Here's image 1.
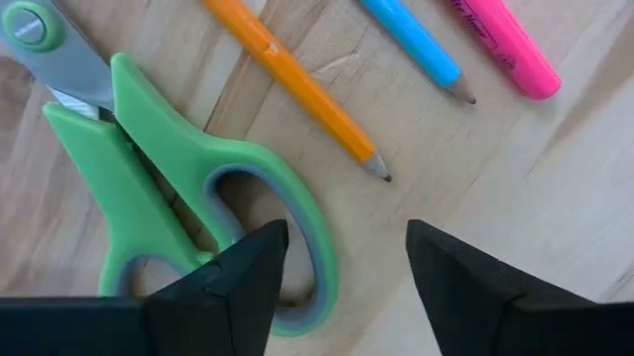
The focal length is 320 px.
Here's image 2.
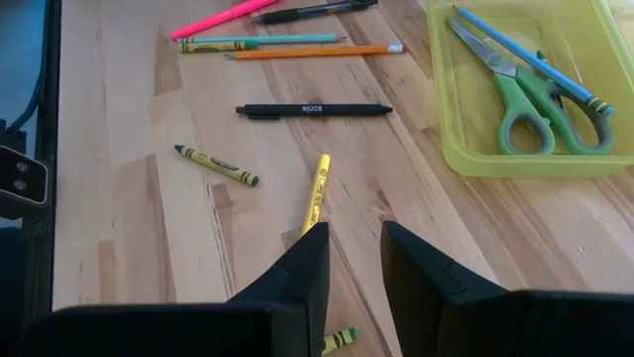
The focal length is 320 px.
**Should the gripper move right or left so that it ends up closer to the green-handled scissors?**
right

